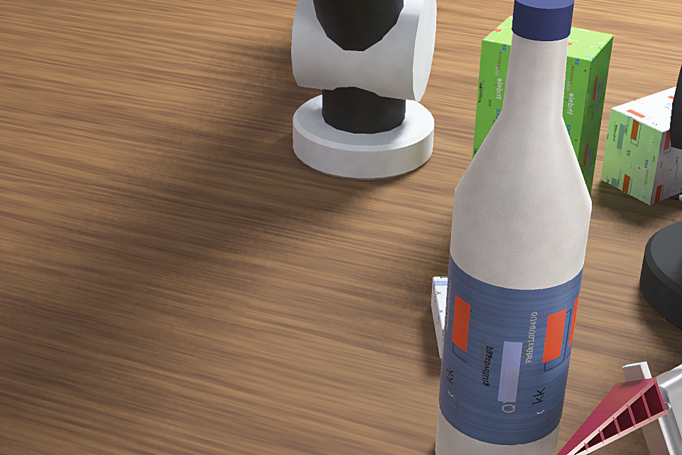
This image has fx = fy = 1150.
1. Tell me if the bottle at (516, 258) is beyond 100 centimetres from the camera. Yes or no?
no
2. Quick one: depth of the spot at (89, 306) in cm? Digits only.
86.9
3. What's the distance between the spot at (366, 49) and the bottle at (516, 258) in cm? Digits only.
42.7
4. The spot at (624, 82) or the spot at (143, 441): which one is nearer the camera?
spot at (143, 441)
